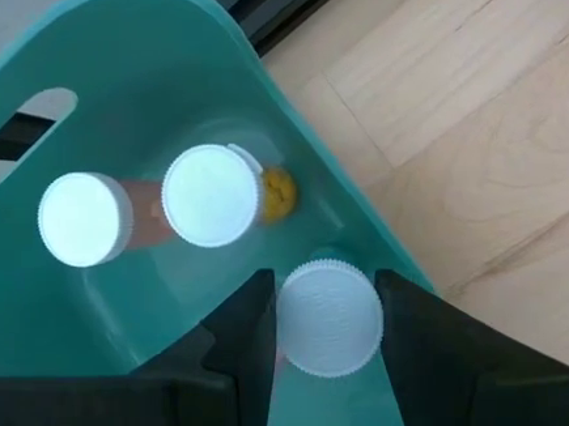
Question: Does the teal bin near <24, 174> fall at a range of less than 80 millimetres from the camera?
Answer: Nope

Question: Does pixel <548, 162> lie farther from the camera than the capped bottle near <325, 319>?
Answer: Yep

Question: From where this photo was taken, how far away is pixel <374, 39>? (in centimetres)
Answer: 15.5

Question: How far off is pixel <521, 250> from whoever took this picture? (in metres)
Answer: 0.148

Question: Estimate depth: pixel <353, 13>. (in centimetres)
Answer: 15.6

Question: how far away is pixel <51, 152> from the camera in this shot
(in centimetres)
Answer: 13.3

